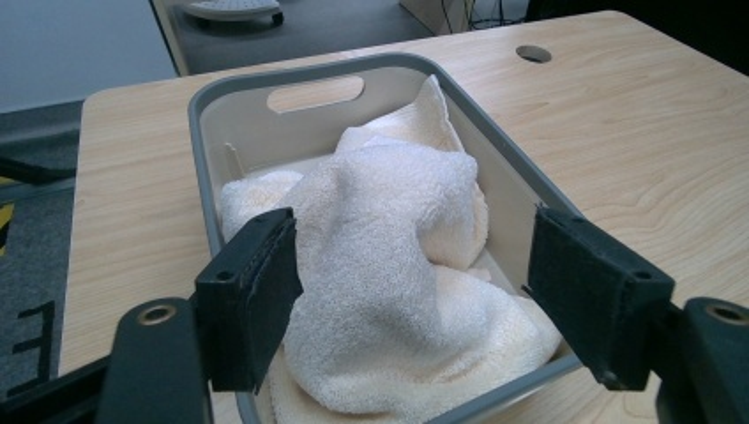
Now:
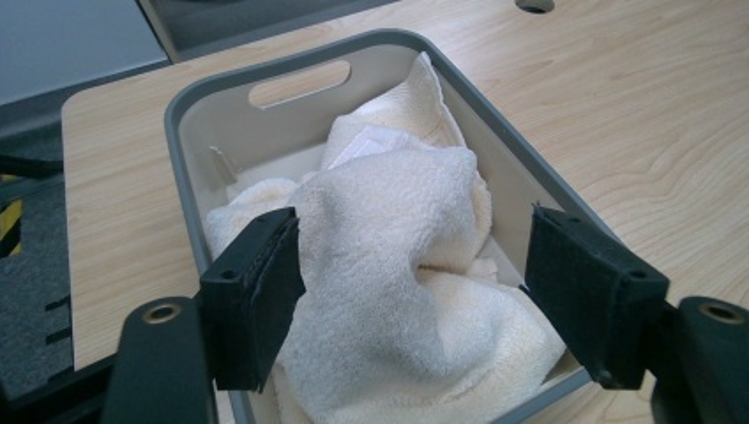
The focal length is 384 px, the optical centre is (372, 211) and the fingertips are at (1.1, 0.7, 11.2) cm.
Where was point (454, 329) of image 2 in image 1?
[452, 306]
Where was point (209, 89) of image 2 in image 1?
[232, 87]
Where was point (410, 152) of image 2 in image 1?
[419, 147]
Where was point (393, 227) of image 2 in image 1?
[401, 197]
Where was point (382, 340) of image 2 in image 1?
[384, 301]
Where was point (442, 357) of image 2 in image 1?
[439, 327]
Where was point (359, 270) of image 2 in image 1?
[368, 233]
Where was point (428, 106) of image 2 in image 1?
[433, 124]
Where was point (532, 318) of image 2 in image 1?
[525, 314]
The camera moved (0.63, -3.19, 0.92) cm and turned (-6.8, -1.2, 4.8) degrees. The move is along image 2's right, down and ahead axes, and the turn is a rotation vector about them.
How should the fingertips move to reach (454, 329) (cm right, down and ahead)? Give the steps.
In image 1: (452, 306)
Lens distortion: small
Without the rotation = (452, 306) rotated by (6.8, 1.2, -4.8) degrees = (464, 252)
Parallax in y = 252 - 329 = -77 px
Pixels from centre = 252 - 211 = 41 px
Depth = (focal length * move down - pixels from centre * move ahead) / parallax = (384 * (-3.19) - 41 * 0.92) / (-77) = (-1224.96 - 37.72) / (-77) = -1262.68 / (-77) = 16.4 cm
Right of the camera = (x - centre x) * depth / focal length = (454 - 372) * 16.4 / 384 = 3.5 cm
Down from the camera = (y - centre y) * depth / focal length = (329 - 211) * 16.4 / 384 = 5.0 cm
From the fingertips = (right, down, depth) - fingertips = (3.5, 5.0, 16.4) - (1.1, 0.7, 11.2) = (2.4, 4.3, 5.2) cm
Between the fingers? no
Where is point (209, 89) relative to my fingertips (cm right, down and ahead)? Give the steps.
In image 1: (232, 87)
Lens distortion: small
Without the rotation = (232, 87) rotated by (6.8, 1.2, -4.8) degrees = (223, 48)
Parallax in y = 48 - 89 = -41 px
Pixels from centre = 48 - 211 = -163 px
Depth = (focal length * move down - pixels from centre * move ahead) / parallax = (384 * (-3.19) - (-163) * 0.92) / (-41) = (-1224.96 - (-149.96)) / (-41) = -1075 / (-41) = 26.2 cm
Right of the camera ~ -11.2 cm
Down from the camera ~ -8.4 cm
From the fingertips = (right, down, depth) - fingertips = (-11.2, -8.4, 26.2) - (1.1, 0.7, 11.2) = (-12.3, -9.1, 15.0) cm
Between the fingers? no
